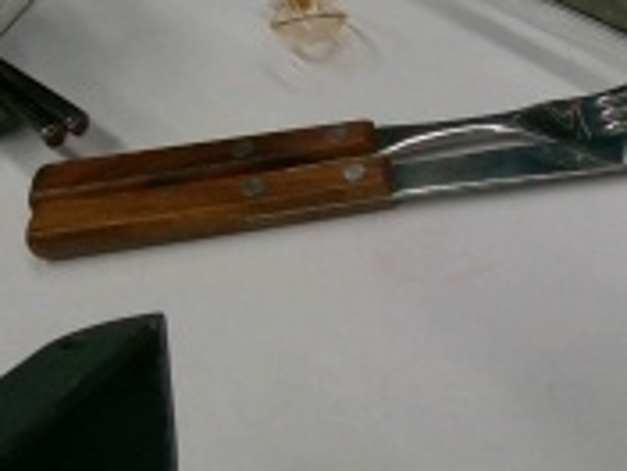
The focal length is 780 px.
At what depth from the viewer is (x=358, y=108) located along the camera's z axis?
0.802 feet

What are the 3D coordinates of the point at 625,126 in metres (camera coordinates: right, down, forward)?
(0.085, -0.030, 0.203)

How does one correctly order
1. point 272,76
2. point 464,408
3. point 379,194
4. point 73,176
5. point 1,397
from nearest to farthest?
point 1,397 → point 464,408 → point 379,194 → point 73,176 → point 272,76

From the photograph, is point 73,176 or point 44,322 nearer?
point 44,322

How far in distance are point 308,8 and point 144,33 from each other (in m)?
0.063

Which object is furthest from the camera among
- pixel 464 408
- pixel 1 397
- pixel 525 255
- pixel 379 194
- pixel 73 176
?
pixel 73 176

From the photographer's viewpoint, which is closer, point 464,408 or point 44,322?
point 464,408

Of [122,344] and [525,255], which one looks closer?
[122,344]

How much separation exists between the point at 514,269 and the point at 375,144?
0.189 ft

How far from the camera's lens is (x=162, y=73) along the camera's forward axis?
0.286 metres

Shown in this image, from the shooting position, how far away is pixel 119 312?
0.674 feet

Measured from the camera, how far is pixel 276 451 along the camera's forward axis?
16.4cm

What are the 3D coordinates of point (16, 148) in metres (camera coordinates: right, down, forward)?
(-0.092, -0.027, 0.271)

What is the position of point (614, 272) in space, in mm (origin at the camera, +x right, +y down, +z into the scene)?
(71, 9, 174)

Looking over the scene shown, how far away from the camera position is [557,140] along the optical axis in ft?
0.672

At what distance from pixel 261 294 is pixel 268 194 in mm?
30

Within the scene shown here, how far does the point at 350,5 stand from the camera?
293 millimetres

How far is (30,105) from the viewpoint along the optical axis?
0.864 ft

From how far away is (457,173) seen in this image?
0.206 meters

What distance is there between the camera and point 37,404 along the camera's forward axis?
7.2 centimetres

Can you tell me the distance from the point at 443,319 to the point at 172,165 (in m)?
0.093

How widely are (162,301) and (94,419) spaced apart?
130 mm

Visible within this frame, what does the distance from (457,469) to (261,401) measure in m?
0.047
